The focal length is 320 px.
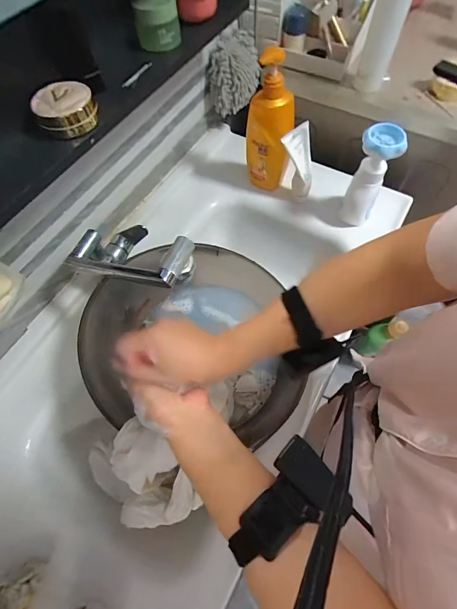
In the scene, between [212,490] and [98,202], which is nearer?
[212,490]

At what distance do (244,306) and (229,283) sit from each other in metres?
0.06

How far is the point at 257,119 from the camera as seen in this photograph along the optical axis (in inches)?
23.49

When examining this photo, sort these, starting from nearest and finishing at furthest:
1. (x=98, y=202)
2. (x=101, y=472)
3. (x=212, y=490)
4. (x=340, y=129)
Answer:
(x=212, y=490), (x=101, y=472), (x=98, y=202), (x=340, y=129)

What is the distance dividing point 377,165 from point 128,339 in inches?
20.50

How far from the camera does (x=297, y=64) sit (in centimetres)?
71.0

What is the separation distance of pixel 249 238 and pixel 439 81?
1.601 feet

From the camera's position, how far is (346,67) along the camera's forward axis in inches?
27.25

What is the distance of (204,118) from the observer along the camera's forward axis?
0.75m

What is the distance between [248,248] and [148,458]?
1.576 feet

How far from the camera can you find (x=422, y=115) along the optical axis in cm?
65.7

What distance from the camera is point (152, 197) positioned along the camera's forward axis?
0.70 m

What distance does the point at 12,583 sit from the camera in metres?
0.40

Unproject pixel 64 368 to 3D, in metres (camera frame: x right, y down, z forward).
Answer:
(-0.300, 0.117, 0.586)

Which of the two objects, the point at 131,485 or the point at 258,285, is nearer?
the point at 131,485

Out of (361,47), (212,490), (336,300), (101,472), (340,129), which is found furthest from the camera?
(340,129)

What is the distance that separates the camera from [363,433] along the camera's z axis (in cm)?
36.7

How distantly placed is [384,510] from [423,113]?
2.446 feet

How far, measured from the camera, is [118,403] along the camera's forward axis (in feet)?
1.45

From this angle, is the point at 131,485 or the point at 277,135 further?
the point at 277,135

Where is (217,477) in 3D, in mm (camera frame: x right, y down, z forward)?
(-10, 154, 284)

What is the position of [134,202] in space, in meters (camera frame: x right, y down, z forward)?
(-0.201, -0.218, 0.683)

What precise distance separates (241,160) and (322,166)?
0.681 ft
